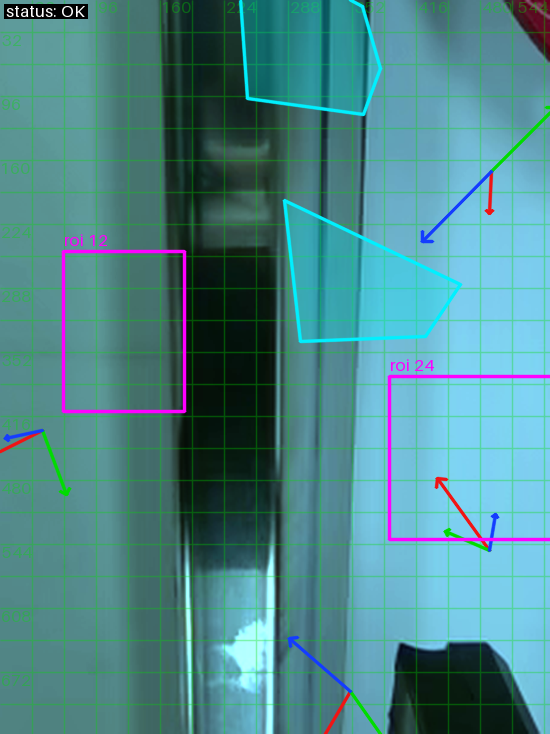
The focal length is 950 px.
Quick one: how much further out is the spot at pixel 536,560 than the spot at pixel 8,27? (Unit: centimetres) about 3.4 centimetres
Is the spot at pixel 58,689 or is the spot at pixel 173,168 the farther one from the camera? the spot at pixel 58,689
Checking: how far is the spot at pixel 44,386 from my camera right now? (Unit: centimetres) about 13.5 centimetres
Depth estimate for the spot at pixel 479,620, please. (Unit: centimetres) about 15.1 centimetres
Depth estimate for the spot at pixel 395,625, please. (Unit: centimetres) about 15.1 centimetres
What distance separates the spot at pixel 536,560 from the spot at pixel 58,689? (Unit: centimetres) about 7.7 centimetres
